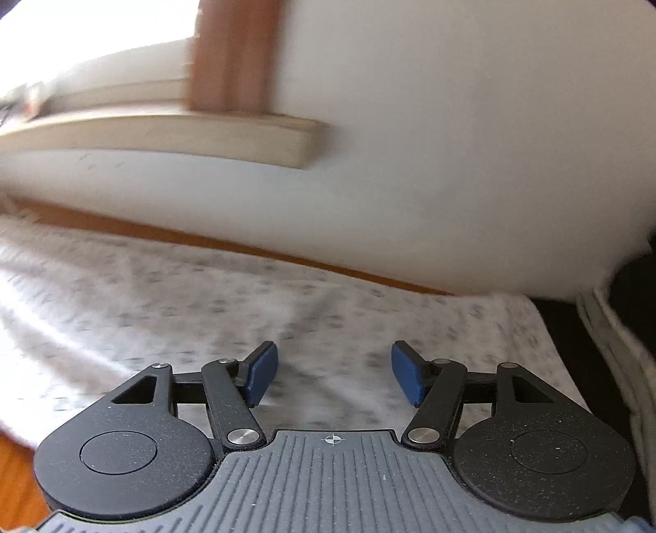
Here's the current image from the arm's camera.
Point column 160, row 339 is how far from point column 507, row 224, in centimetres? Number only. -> 26.0
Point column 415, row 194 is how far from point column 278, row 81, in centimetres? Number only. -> 12.8
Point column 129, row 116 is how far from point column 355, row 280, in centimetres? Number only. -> 21.2
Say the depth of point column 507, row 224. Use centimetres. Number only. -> 22.0
